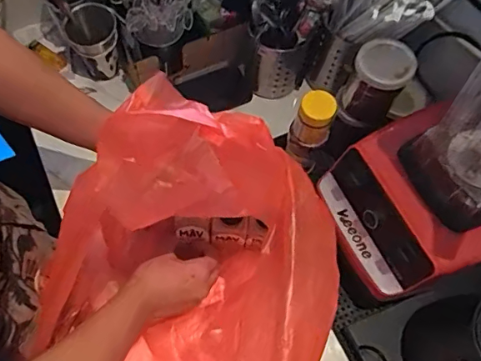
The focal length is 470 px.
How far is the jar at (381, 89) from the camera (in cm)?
62.0
